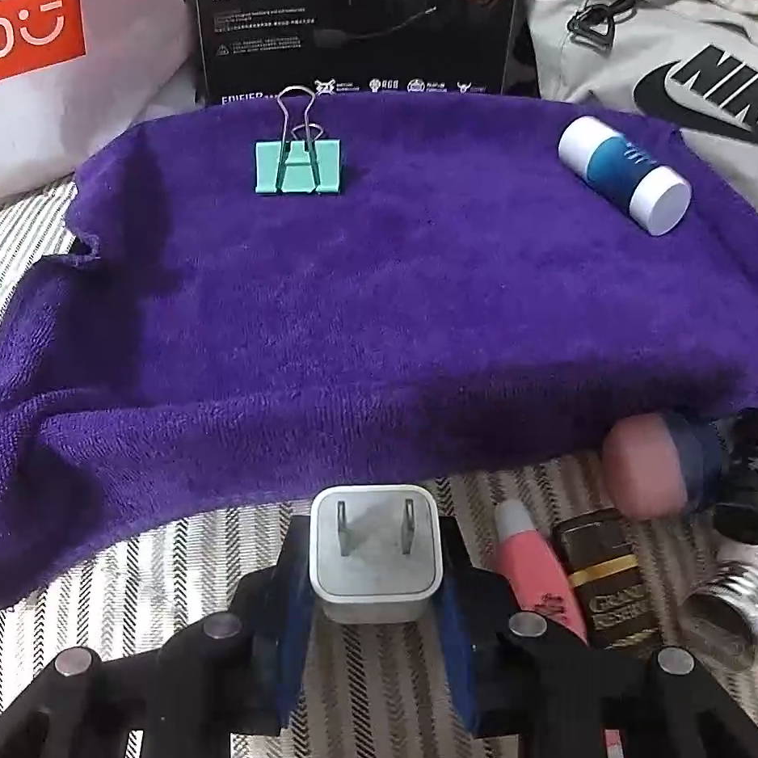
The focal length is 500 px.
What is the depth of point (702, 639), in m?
0.11
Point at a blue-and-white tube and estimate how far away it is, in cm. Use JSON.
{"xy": [623, 175], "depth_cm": 21.3}
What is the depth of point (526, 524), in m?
0.13
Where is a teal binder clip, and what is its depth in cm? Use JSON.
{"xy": [297, 165], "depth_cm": 21.8}
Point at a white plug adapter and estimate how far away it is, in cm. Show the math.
Location: (376, 559)
Opposite edges: (308, 557), (441, 553)
Span in pixels = √((441 - 308)² + (557 - 553)²) = 133 px
Real span ≈ 2.7 cm
Distance from the camera = focal length × real span / span in pixels = 500 × 2.7 / 133 = 10.2 cm
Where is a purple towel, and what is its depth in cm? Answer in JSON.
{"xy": [381, 296], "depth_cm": 18.5}
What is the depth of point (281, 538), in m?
0.14
